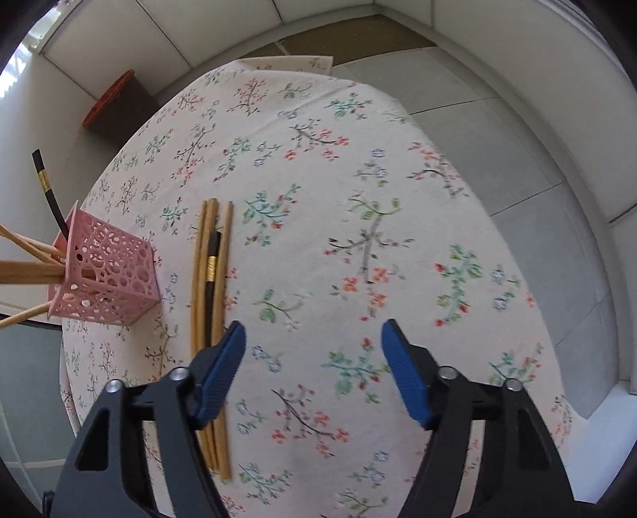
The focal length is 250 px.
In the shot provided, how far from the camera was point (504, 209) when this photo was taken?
0.37 metres

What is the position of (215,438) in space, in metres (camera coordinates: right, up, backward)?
(-0.077, -0.137, -0.145)

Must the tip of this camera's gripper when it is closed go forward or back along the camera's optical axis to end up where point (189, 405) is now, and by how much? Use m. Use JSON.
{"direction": "back", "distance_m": 0.067}

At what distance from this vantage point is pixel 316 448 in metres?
0.13

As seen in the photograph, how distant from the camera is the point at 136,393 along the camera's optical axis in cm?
6.2

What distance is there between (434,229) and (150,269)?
0.793 feet

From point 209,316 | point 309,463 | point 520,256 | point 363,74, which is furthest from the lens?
point 363,74

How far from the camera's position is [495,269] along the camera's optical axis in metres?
0.13

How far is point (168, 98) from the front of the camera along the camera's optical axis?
740mm

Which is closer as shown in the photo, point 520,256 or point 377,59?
point 520,256

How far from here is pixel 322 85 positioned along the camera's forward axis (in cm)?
20.4

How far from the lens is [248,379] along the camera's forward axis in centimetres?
15.6

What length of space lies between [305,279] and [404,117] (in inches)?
6.38

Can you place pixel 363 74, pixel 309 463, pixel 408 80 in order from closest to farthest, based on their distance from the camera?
pixel 309 463 < pixel 408 80 < pixel 363 74

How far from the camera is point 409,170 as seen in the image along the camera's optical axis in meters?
0.16

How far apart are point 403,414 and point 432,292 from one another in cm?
8.0

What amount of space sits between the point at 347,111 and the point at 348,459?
0.905 feet

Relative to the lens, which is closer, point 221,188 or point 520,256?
point 221,188

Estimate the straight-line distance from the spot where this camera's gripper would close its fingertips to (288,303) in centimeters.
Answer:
3.8

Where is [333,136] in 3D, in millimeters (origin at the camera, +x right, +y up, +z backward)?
(16, 105, -185)

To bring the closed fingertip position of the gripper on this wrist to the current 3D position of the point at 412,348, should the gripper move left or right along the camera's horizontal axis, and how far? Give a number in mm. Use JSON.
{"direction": "right", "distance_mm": 37}

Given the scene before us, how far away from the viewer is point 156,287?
194 mm

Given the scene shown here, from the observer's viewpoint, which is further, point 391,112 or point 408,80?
point 408,80

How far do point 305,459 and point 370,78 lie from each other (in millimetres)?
767

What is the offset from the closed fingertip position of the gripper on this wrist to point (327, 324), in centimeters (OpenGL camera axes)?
(0.7, -0.2, -2.3)

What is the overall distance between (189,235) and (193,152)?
10.1 centimetres

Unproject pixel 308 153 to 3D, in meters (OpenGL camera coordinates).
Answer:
(-0.004, 0.090, -0.186)
